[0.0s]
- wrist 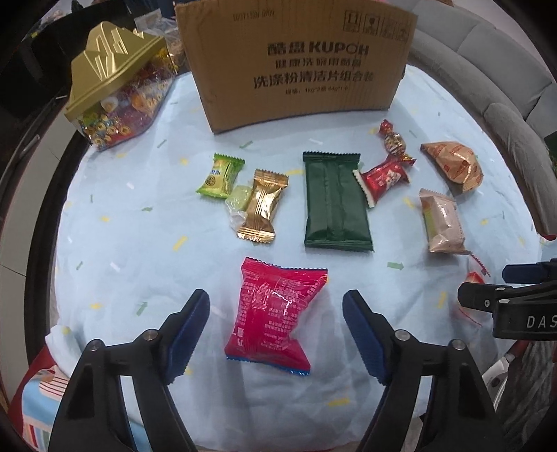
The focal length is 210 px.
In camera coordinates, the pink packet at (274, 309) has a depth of 115 mm.
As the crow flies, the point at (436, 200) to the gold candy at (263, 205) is 149 mm.
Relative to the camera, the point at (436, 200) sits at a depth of 145 mm.
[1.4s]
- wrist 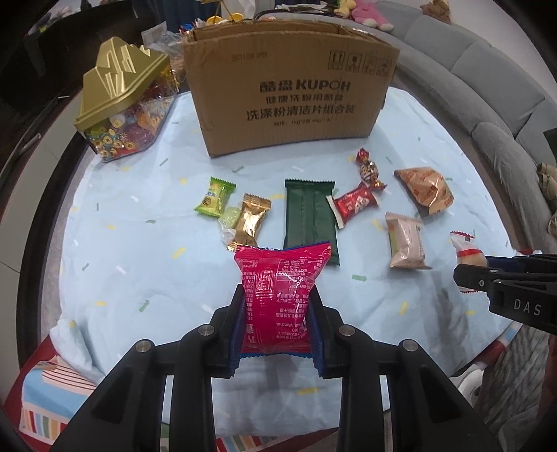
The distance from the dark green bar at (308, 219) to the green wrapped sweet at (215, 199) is 96 mm.
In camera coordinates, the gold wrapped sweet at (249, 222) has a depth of 202 mm.
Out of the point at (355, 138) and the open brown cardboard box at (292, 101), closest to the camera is the open brown cardboard box at (292, 101).
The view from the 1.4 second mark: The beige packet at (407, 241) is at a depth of 176 mm.
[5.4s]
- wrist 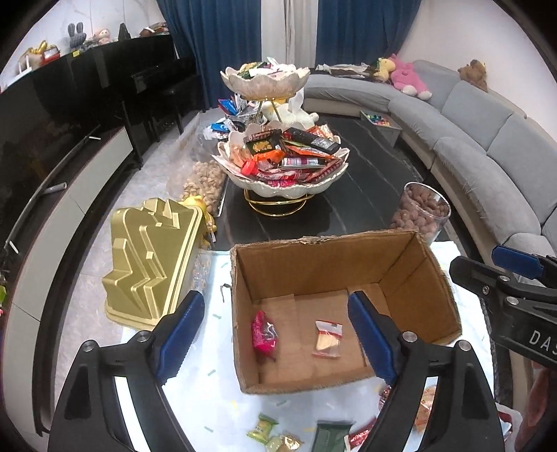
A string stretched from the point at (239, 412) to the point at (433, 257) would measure 331 mm.
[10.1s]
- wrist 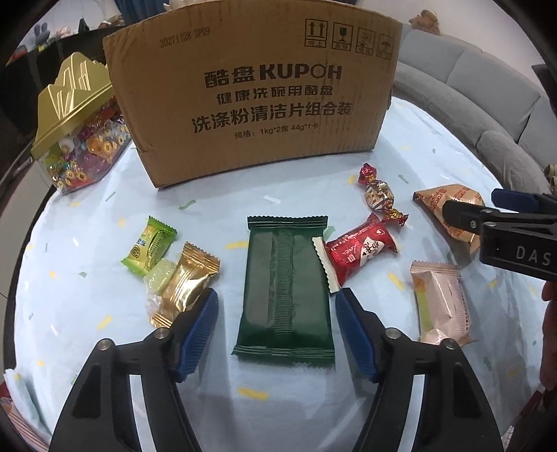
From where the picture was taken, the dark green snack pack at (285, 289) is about 115 mm away.
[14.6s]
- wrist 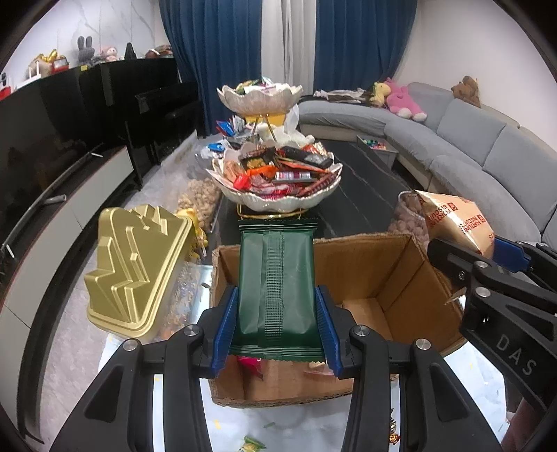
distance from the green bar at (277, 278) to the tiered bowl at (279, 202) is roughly 252 mm
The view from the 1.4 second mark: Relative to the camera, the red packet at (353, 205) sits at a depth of 203 mm.
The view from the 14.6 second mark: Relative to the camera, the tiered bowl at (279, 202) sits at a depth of 360 mm.
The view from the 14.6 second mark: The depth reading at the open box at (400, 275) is 252 mm.
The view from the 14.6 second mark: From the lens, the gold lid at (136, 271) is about 214 mm away.
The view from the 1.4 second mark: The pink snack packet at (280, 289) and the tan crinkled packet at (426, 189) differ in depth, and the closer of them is the pink snack packet.
